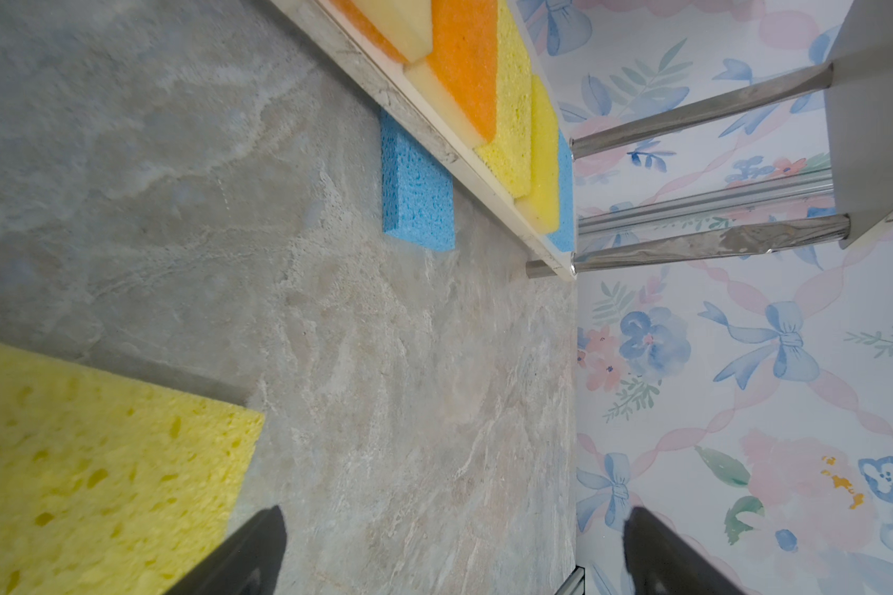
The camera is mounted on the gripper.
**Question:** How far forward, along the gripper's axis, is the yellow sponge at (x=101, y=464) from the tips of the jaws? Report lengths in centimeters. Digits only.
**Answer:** 2.6

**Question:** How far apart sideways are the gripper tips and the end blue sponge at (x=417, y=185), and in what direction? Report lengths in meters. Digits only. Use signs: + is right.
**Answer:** -0.024

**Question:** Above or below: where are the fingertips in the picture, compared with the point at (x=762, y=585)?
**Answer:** Above

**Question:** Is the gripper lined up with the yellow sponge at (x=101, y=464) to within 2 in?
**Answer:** Nope

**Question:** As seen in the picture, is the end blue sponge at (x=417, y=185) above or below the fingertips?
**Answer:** Above

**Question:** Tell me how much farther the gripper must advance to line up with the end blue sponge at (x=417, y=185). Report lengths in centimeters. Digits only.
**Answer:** 22.9

